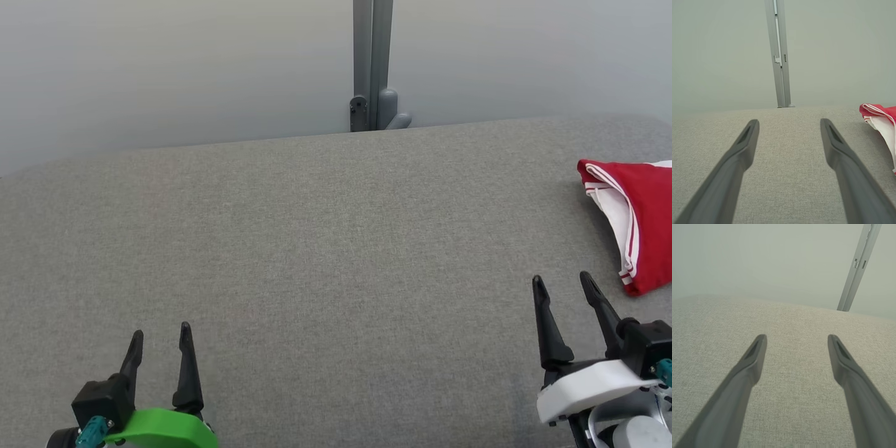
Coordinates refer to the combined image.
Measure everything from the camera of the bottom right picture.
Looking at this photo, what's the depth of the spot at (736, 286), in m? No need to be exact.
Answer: 0.73 metres, roughly.
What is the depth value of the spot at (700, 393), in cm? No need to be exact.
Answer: Its depth is about 20 centimetres.
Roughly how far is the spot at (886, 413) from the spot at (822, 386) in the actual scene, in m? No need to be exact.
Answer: Roughly 0.17 metres in a straight line.
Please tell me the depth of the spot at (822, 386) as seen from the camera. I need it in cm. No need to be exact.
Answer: The camera is 23 centimetres from the spot at (822, 386).
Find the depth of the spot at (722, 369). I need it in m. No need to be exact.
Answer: About 0.23 metres from the camera.
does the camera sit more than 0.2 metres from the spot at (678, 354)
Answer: Yes
